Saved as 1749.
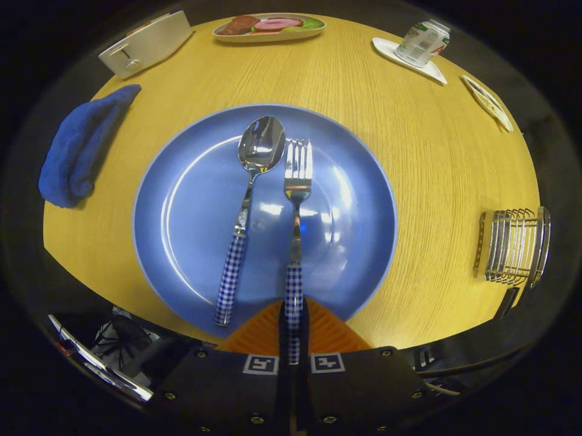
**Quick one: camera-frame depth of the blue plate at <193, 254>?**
The blue plate at <193, 254> is at a depth of 157 mm.

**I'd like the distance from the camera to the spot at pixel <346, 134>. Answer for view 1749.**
From where the picture was taken, the spot at pixel <346, 134> is about 144 mm away.

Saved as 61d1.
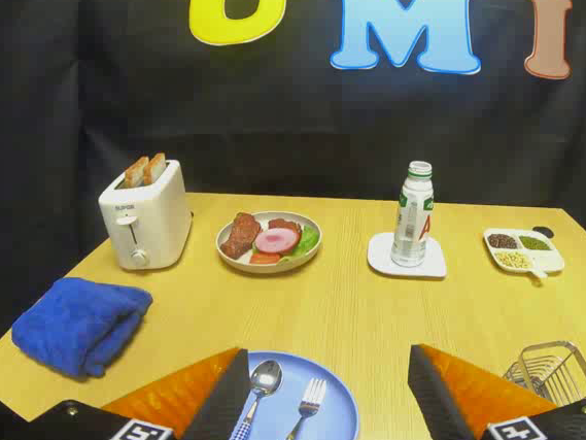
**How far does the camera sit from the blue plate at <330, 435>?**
From the lens, the blue plate at <330, 435> is about 281 mm away.

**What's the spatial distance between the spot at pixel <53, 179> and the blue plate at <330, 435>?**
The straight-line distance between the spot at pixel <53, 179> and the blue plate at <330, 435> is 1371 mm.

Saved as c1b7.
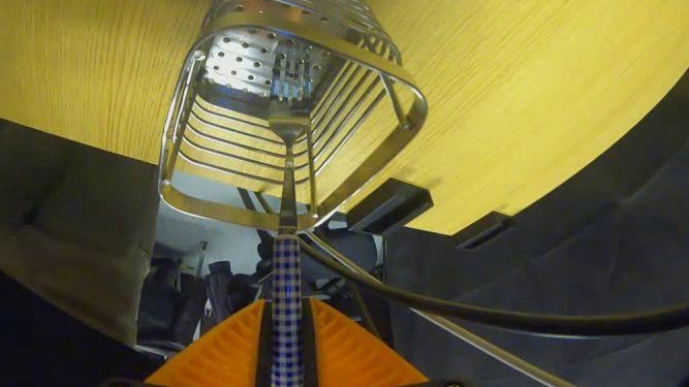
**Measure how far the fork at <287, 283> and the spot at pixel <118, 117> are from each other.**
The fork at <287, 283> and the spot at pixel <118, 117> sit about 195 mm from each other.

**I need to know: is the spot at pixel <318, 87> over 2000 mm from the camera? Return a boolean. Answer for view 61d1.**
false

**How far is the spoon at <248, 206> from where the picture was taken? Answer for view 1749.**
The spoon at <248, 206> appears at a camera distance of 157 mm.

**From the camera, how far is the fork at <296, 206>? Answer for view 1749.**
The distance between the lens and the fork at <296, 206> is 159 mm.

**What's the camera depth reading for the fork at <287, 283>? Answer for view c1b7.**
The fork at <287, 283> has a depth from the camera of 131 mm.

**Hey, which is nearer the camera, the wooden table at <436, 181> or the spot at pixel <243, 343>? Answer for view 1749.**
Weighing the wooden table at <436, 181> against the spot at pixel <243, 343> for camera distance, the nearer is the spot at pixel <243, 343>.

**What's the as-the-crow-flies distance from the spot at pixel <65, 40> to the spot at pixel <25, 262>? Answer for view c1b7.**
distance from the spot at pixel <65, 40> to the spot at pixel <25, 262> is roughly 283 mm

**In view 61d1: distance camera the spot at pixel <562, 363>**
Looking through the camera, the spot at pixel <562, 363> is about 296 mm away.

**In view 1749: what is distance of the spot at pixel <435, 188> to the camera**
The spot at pixel <435, 188> is at a depth of 178 mm.

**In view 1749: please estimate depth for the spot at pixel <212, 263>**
In camera coordinates, the spot at pixel <212, 263> has a depth of 157 mm.

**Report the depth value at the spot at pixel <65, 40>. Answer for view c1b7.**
Measured from the camera, the spot at pixel <65, 40> is 139 mm away.

